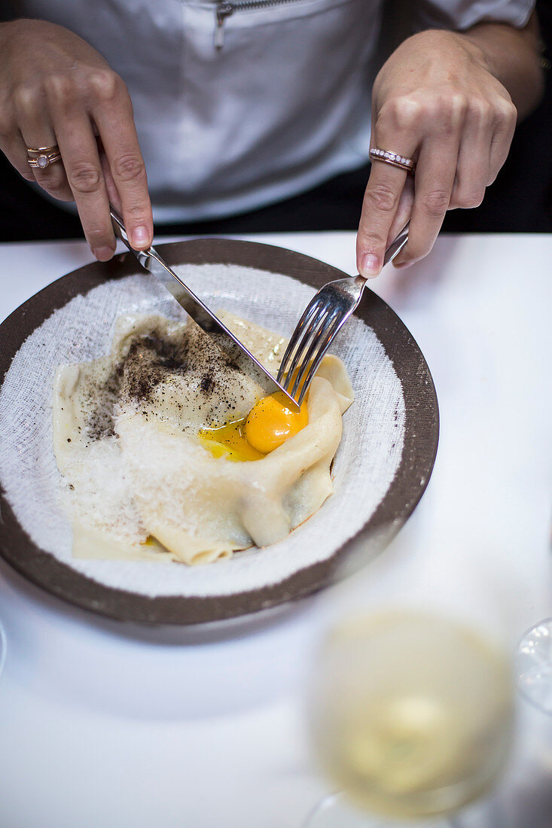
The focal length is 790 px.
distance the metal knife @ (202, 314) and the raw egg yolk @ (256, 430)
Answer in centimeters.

7.6 cm

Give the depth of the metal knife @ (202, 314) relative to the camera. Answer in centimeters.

46.6 cm

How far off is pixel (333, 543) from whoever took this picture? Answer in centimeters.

36.3 cm

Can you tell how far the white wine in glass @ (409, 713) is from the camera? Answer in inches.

11.0 in

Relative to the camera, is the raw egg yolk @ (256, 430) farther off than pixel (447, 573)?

yes

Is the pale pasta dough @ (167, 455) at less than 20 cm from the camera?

no

